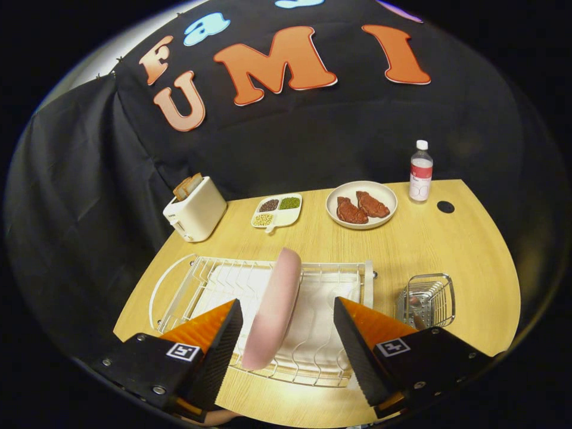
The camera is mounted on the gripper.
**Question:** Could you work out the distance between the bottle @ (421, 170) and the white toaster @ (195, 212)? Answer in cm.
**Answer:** 63.0cm

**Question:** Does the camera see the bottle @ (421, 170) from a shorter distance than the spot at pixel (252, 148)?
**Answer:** Yep

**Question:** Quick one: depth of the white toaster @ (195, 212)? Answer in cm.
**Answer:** 54.7cm

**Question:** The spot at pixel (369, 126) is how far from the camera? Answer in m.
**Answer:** 0.503m

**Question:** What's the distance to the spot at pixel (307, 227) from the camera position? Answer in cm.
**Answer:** 50.8cm

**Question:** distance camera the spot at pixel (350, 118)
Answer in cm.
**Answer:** 50.7cm

